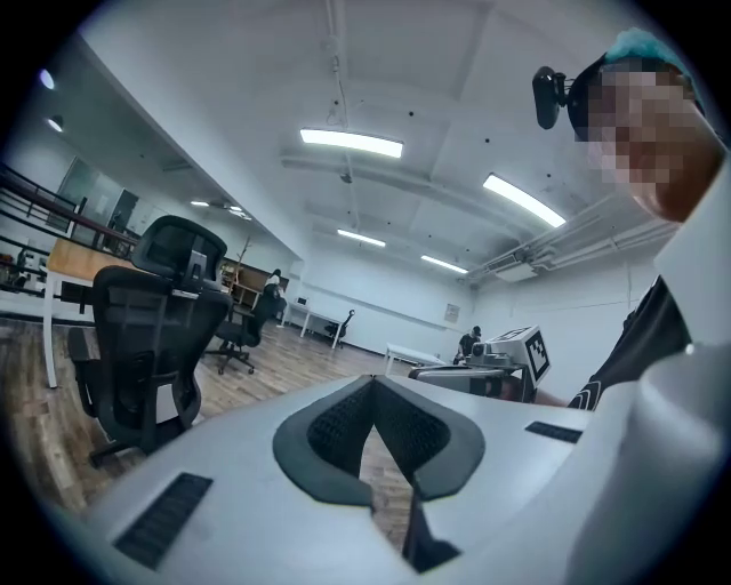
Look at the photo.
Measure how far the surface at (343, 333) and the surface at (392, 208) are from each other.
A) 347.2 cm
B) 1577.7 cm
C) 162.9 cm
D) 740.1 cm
A

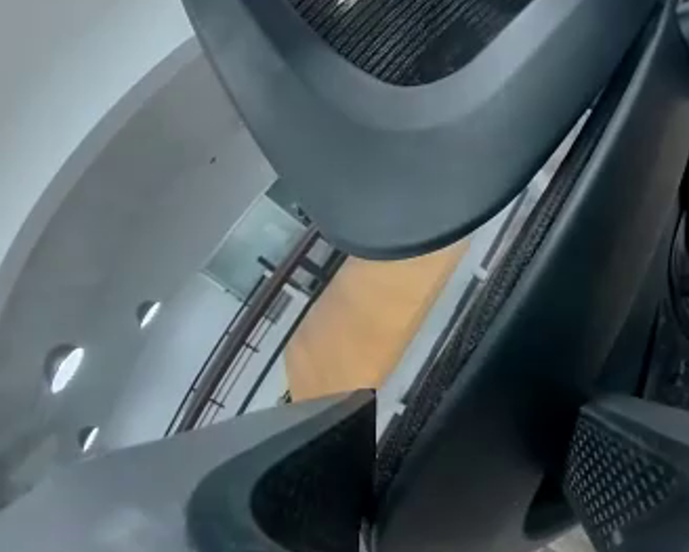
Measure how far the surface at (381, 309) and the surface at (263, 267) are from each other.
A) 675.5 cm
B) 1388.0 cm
A

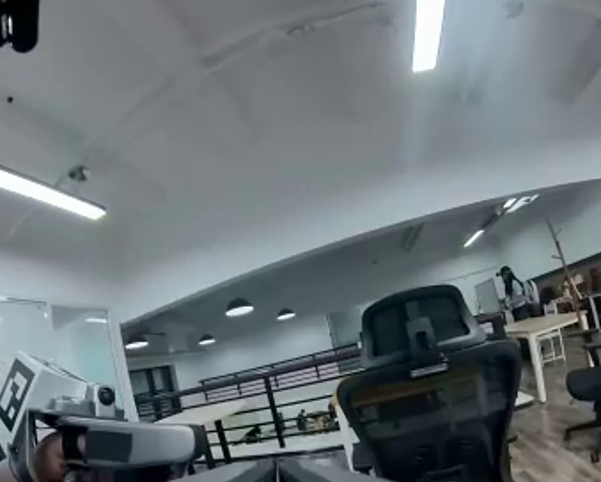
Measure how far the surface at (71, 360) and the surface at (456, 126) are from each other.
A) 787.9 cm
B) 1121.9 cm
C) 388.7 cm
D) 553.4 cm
D

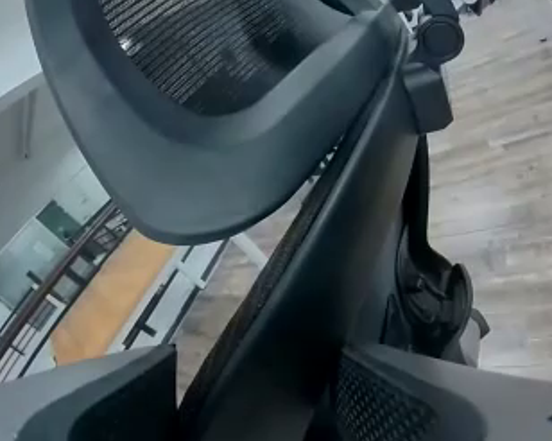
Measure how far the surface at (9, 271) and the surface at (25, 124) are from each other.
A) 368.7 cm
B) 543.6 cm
A

